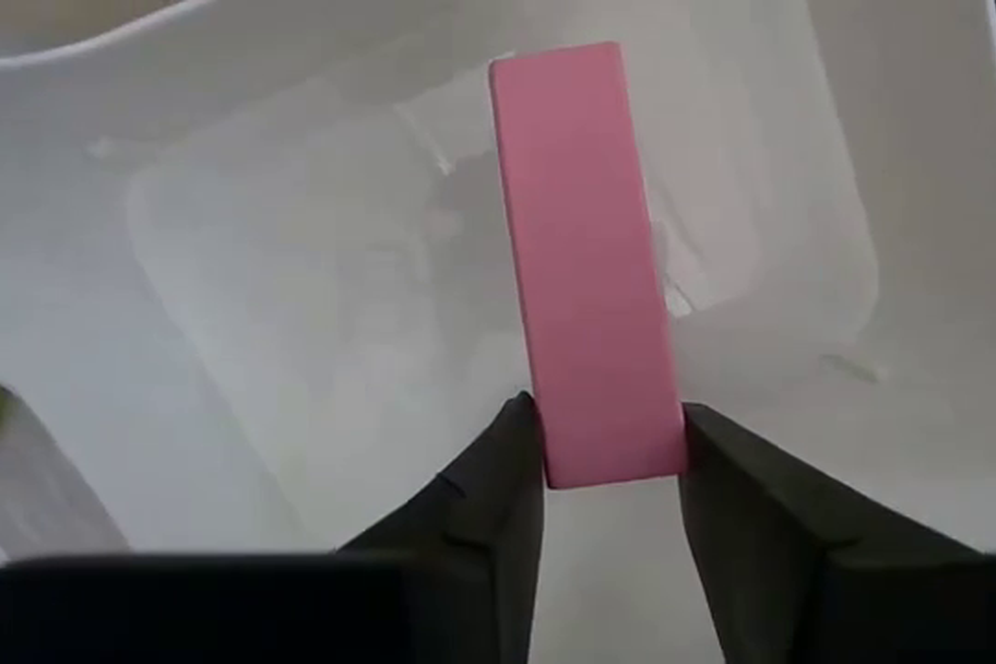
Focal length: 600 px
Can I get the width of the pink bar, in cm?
2.3

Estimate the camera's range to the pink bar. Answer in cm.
9.8

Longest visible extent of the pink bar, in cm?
7.2

